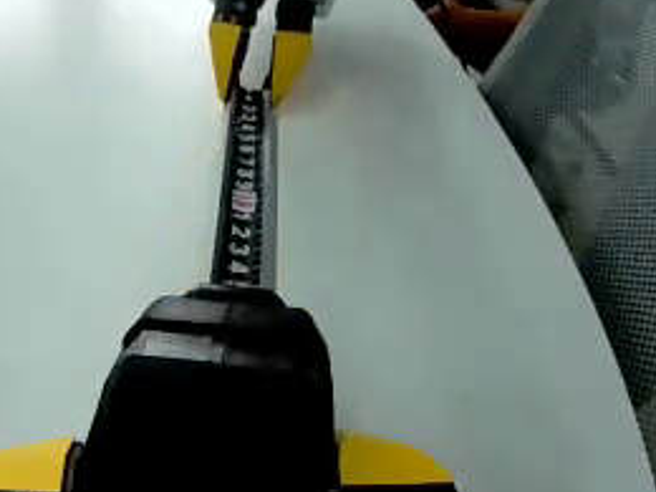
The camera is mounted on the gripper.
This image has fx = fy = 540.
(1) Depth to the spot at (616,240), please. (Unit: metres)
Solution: 0.275 meters.
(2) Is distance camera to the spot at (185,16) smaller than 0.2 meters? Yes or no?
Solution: No.
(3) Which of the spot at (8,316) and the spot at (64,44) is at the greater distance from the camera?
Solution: The spot at (64,44).
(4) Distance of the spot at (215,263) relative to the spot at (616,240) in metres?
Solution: 0.223 meters.
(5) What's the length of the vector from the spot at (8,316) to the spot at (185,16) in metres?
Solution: 0.343 meters.
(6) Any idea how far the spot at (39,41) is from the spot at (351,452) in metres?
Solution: 0.406 meters.
